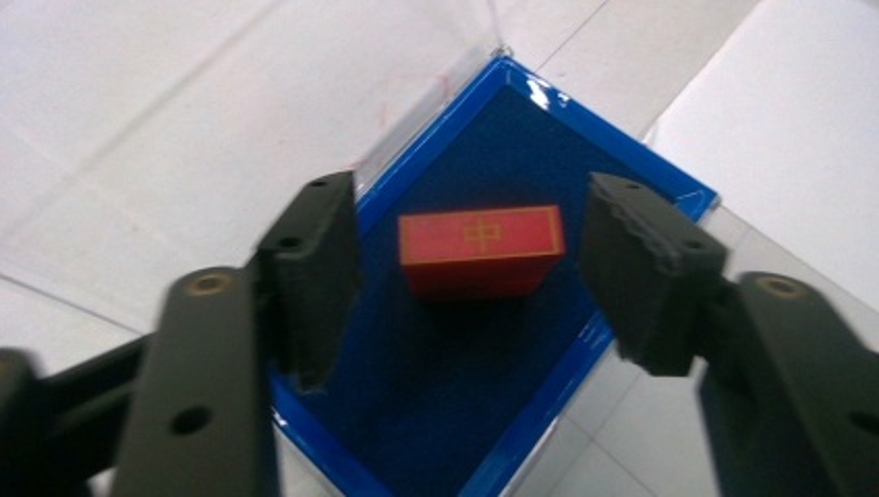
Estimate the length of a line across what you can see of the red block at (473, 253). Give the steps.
True size ≈ 3.2 cm
Endpoints: (401, 258), (563, 249)
Size in the image = sqrt((563 - 401)^2 + (258 - 249)^2) = 162 px
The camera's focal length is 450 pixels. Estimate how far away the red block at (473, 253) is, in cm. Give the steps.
Distance from the camera = focal length * true size / size in the image = 450 * 3.2 / 162 = 8.9 cm
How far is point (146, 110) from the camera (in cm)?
16.9
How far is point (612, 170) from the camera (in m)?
0.140
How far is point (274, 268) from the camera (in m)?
0.076
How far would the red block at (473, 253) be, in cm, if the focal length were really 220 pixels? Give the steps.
Distance from the camera = focal length * true size / size in the image = 220 * 3.2 / 162 = 4.3 cm
